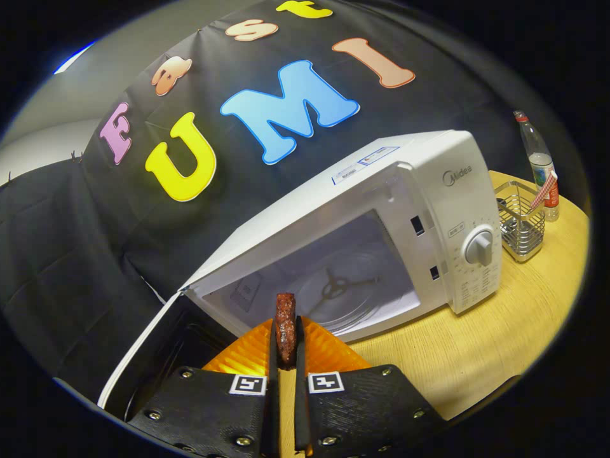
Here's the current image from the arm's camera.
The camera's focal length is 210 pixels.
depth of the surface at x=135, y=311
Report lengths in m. Approx. 0.602 metres.
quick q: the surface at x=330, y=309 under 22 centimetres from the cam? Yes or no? No.
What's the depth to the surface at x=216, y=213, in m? Approx. 0.631 metres.
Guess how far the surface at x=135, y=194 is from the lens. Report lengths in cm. Approx. 63.2 centimetres.
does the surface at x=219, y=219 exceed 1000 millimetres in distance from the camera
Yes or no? No.
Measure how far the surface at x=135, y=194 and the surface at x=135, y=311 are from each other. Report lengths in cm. Approx. 57.5 centimetres.
